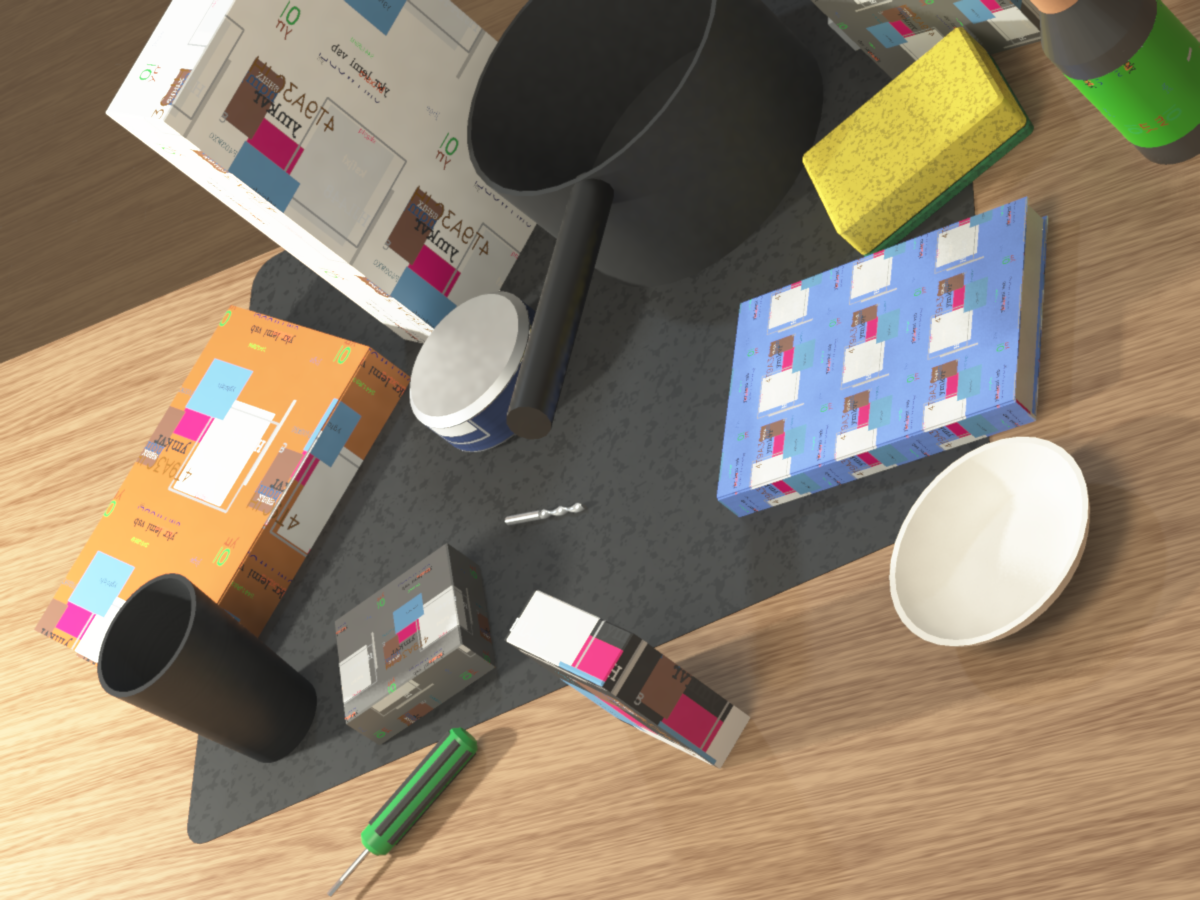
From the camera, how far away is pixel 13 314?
380.5cm

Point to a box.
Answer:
(627, 678)

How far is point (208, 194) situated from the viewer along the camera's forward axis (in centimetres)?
364.6

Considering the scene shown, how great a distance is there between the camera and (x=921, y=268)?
153.5 cm

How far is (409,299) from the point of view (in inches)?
68.89

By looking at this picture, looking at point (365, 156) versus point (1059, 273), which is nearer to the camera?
point (1059, 273)

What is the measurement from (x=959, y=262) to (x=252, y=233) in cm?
210.1

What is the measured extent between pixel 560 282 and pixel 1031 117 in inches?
9.66

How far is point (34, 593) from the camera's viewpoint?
6.397 ft

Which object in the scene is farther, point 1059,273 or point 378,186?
point 378,186

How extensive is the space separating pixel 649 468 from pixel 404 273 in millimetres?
209

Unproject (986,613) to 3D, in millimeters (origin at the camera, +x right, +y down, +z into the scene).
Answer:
(171, 72, 1412)

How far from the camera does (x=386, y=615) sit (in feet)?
5.443

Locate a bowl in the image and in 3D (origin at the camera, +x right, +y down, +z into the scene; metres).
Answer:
(990, 543), at (0.175, 0.042, 1.433)

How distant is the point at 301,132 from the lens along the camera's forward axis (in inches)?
66.53

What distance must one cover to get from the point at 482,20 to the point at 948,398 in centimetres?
204.2

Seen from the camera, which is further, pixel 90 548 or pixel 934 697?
pixel 90 548

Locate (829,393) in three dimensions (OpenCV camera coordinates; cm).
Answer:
(11.0, -2.7, 153.3)

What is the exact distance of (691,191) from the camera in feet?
5.367
